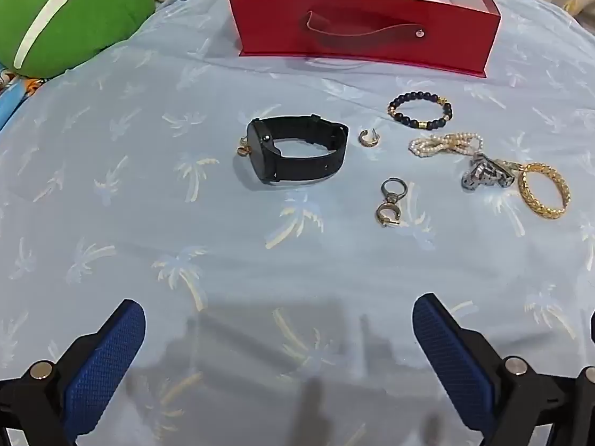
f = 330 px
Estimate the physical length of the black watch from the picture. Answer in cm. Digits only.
9.4

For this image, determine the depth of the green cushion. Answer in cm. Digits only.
49.4

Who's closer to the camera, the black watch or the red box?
black watch

